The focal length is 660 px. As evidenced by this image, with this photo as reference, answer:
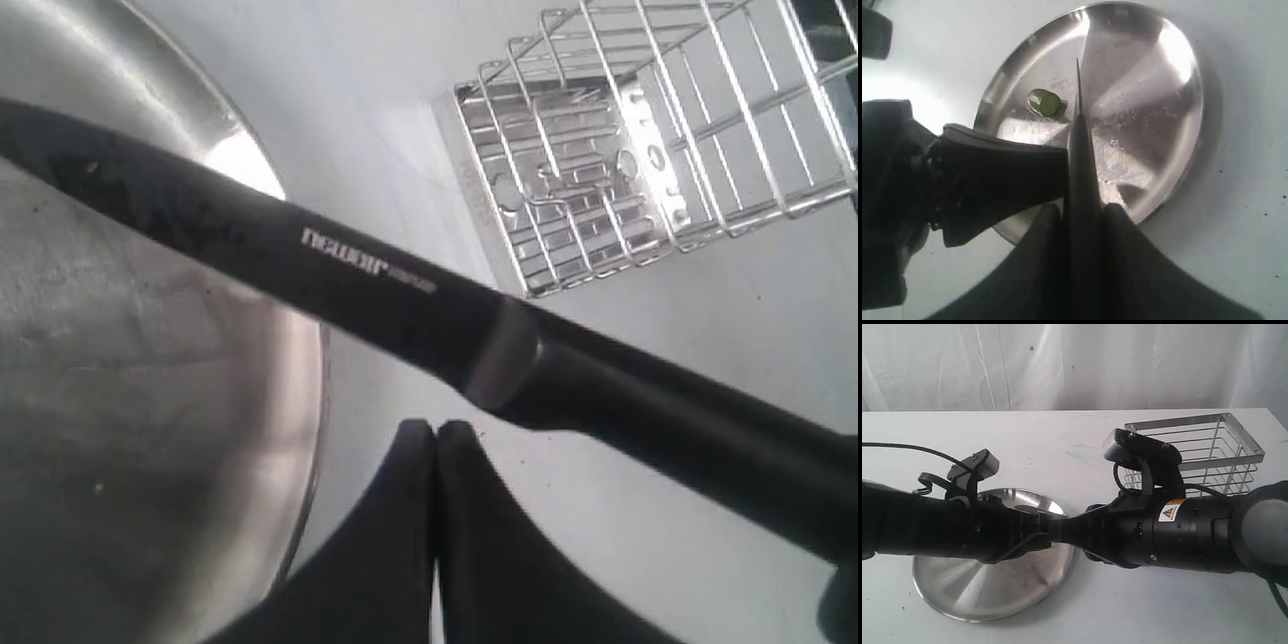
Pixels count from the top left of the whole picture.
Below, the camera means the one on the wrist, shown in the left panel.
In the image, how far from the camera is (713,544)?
348 millimetres

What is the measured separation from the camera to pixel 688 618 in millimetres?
320

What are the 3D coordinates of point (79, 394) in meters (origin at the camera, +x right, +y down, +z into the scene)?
(-0.100, 0.029, 0.192)

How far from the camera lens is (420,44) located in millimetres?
320

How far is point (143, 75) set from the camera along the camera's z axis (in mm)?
227

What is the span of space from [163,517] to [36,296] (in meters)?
0.074

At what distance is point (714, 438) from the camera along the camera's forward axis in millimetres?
112

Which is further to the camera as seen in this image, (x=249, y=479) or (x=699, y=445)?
(x=249, y=479)

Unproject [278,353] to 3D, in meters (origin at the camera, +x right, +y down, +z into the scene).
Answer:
(-0.050, 0.021, 0.224)

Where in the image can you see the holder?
(644, 149)

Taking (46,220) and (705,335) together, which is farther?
(705,335)

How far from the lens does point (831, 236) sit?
1.862 feet

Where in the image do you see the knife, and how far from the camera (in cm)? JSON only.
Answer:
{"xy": [403, 287], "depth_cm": 12.6}

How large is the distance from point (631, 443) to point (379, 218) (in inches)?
7.01

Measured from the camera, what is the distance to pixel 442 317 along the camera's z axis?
0.410ft

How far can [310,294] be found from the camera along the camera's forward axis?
13.0cm

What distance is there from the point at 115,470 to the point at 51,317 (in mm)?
48

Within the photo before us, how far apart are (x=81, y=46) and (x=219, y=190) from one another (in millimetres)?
125

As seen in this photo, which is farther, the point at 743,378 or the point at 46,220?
the point at 743,378
